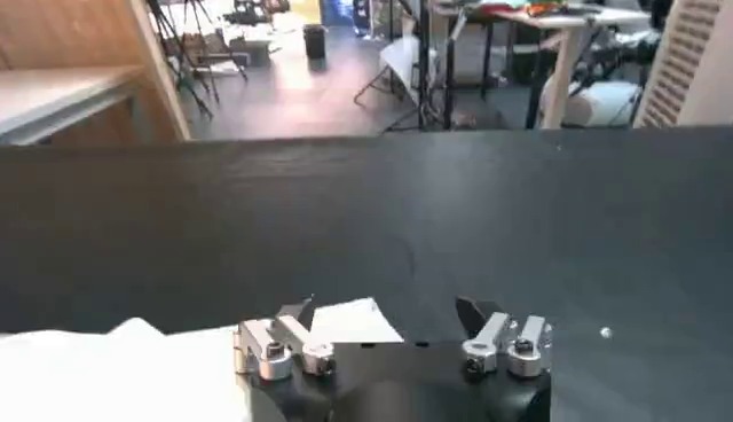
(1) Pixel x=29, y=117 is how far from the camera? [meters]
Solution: 0.729 meters.
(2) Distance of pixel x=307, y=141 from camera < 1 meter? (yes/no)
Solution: Yes.
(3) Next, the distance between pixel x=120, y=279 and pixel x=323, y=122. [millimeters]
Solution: 2791 millimeters.
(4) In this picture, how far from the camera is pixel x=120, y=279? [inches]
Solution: 11.8 inches.
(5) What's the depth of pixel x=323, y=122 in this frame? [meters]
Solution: 2.970 meters.
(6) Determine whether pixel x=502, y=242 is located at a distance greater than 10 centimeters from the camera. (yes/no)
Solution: Yes.
